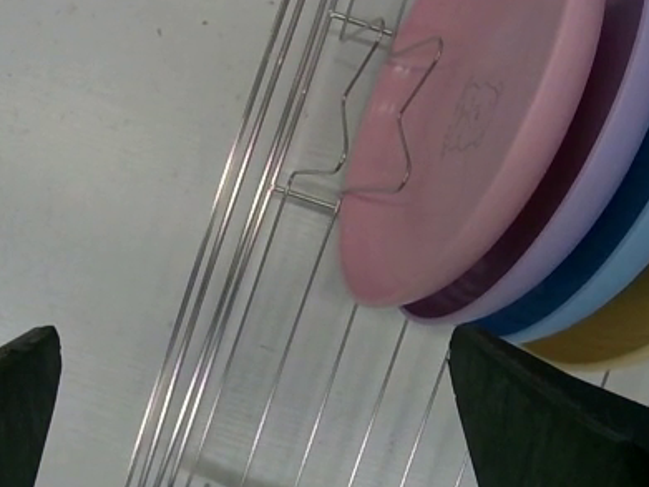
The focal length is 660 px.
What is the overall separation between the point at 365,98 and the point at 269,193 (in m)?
0.083

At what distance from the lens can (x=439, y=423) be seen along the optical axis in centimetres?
40.7

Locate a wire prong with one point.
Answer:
(400, 115)

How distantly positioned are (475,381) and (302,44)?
312 millimetres

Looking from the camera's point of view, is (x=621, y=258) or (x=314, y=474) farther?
(x=314, y=474)

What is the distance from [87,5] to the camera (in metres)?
0.399

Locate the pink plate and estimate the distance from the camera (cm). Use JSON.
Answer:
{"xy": [477, 105], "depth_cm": 29.2}

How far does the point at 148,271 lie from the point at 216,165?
0.079 meters

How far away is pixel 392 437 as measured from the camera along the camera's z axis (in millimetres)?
406

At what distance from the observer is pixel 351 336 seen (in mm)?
405

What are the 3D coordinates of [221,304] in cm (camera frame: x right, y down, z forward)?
(-6.4, 3.8, 40.2)

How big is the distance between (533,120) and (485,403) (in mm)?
116

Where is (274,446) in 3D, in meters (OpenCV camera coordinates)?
(-0.031, 0.125, 0.403)

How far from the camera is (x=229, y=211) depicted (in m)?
0.400

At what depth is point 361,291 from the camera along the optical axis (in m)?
0.312

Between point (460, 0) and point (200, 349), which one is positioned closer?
point (460, 0)

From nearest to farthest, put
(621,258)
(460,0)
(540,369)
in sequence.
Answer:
(540,369), (621,258), (460,0)

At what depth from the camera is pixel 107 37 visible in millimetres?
400

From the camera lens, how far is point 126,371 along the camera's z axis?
0.399 m
